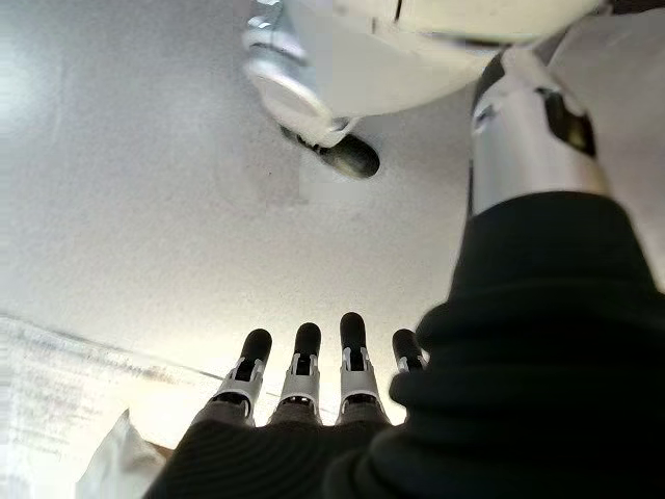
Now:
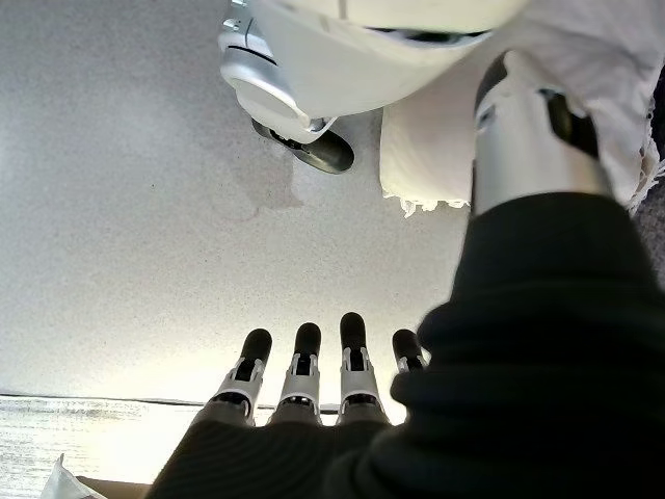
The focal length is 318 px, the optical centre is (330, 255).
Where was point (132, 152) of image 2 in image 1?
[258, 139]
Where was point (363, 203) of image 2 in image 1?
[455, 231]
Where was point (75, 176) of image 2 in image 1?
[201, 150]
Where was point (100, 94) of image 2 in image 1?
[245, 80]
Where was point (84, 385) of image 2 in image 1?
[149, 345]
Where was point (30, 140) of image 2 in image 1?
[169, 108]
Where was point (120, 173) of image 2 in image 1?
[241, 156]
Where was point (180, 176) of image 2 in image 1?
[295, 170]
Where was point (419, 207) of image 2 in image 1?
hidden
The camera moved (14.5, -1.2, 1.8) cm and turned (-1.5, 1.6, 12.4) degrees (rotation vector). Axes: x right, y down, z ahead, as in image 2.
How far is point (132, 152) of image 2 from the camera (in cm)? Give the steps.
Match in image 1: (258, 139)
Lens distortion: small
Without the rotation = (258, 139) rotated by (1.5, -1.6, -12.4) degrees = (223, 148)
Disparity in x = 223 - 132 = 91 px
Pixels from centre = 223 - 330 = -107 px
Depth = (focal length · move right - pixels from centre · move ahead) / disparity = (318 · 14.5 - (-107) · 1.8) / 91 = (4611 - (-192.6)) / 91 = 4803.6 / 91 = 52.8 cm
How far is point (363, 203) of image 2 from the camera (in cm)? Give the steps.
Match in image 1: (455, 231)
Lens distortion: small
Without the rotation = (455, 231) rotated by (1.5, -1.6, -12.4) degrees = (436, 198)
Disparity in x = 436 - 363 = 73 px
Pixels from centre = 436 - 330 = 106 px
Depth = (focal length · move right - pixels from centre · move ahead) / disparity = (318 · 14.5 - 106 · 1.8) / 73 = (4611 - 190.8) / 73 = 4420.2 / 73 = 60.6 cm
